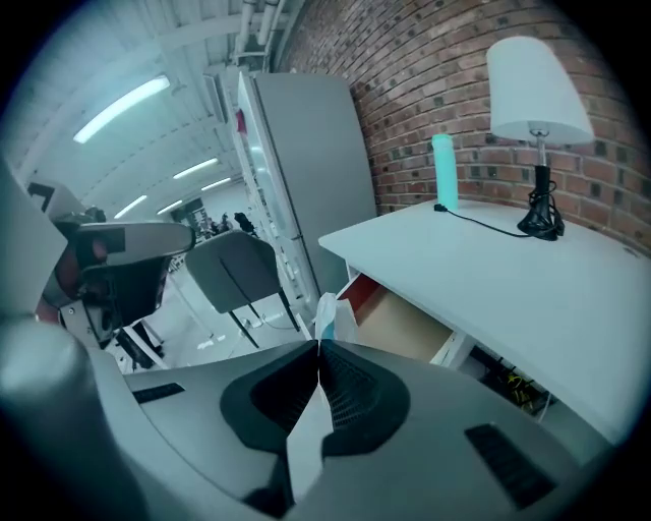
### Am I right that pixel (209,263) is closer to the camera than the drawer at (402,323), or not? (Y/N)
N

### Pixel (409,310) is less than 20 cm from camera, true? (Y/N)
N

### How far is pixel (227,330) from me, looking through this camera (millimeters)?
~1348 mm

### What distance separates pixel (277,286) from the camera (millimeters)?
~807 mm

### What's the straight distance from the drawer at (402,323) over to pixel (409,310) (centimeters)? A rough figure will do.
~4 cm

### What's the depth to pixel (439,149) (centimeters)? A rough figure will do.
~31 cm

